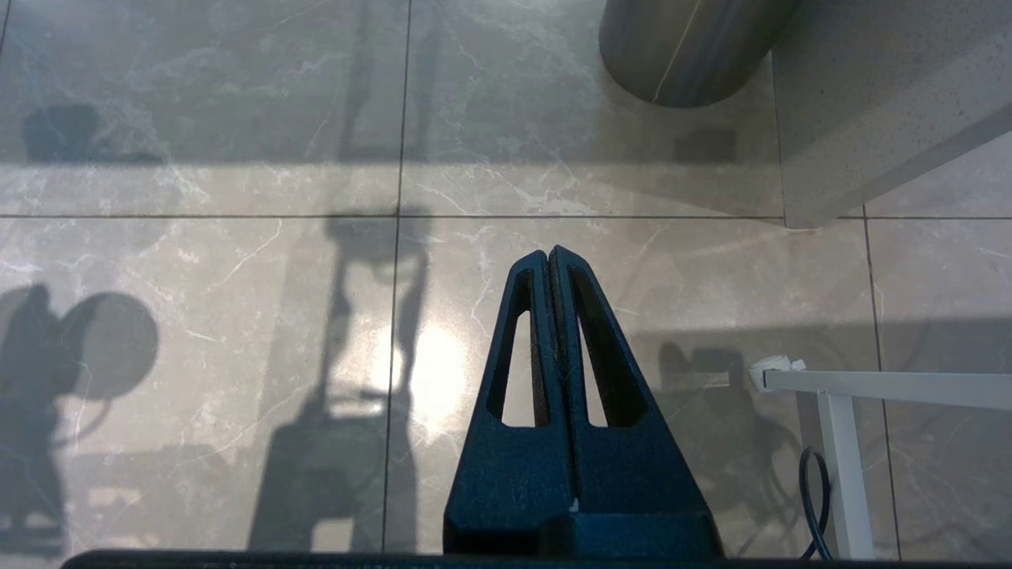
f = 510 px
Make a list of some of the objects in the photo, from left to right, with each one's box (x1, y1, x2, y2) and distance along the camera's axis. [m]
- dark metal trash can: [599, 0, 799, 107], 0.577 m
- white metal frame: [762, 369, 1012, 560], 0.425 m
- gray panel: [774, 0, 1012, 227], 0.470 m

